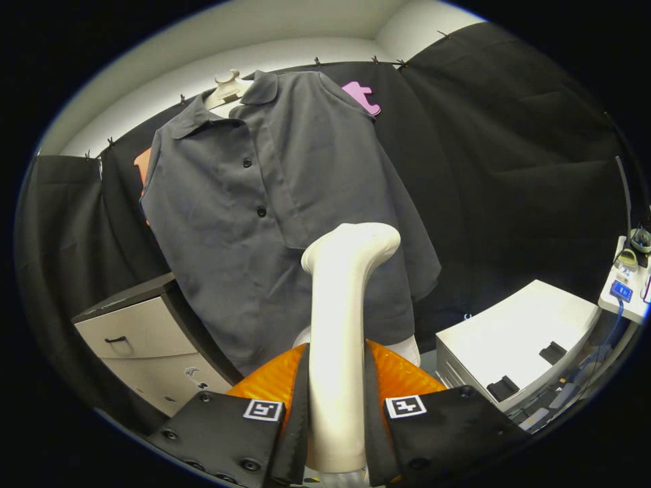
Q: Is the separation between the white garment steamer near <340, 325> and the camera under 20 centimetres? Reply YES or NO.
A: YES
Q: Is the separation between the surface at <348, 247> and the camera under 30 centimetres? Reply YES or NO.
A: YES
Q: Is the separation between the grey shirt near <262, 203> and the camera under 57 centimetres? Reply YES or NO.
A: YES
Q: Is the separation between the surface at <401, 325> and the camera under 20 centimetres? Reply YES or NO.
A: NO
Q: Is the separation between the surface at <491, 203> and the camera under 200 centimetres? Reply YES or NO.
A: YES
